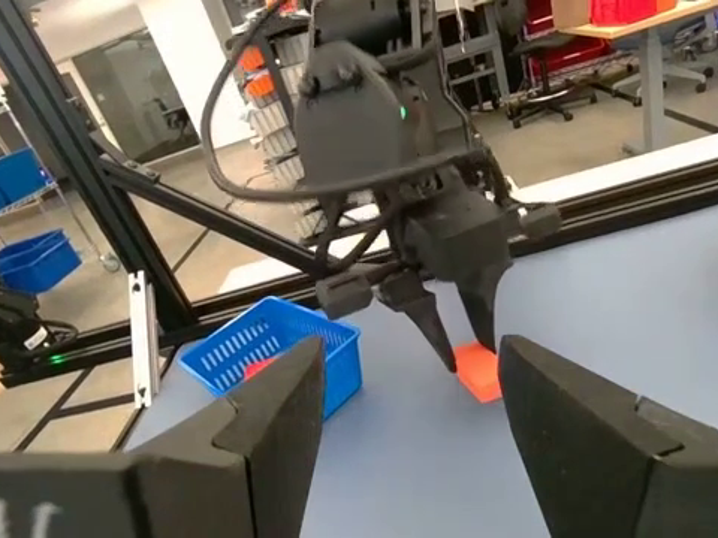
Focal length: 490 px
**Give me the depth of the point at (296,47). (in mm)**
approximately 2485mm

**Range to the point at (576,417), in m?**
approximately 0.073m

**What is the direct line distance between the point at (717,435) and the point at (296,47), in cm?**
approximately 271.3cm

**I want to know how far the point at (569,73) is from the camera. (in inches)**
approximately 142.5in

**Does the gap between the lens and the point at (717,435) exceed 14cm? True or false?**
false

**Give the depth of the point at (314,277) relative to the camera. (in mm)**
approximately 550mm

